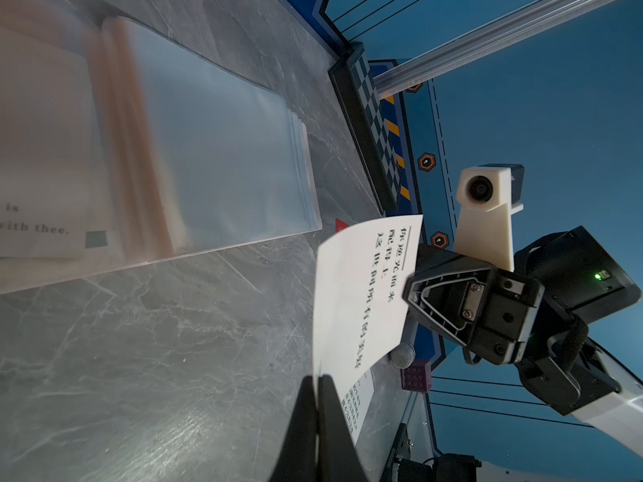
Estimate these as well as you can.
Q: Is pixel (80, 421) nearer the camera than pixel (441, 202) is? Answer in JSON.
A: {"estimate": true}
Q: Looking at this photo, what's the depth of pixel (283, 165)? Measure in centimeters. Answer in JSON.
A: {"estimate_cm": 30.6}
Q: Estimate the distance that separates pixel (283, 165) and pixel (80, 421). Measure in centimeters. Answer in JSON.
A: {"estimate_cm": 25.0}
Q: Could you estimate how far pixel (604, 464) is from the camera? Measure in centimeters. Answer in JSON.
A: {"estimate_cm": 59.3}
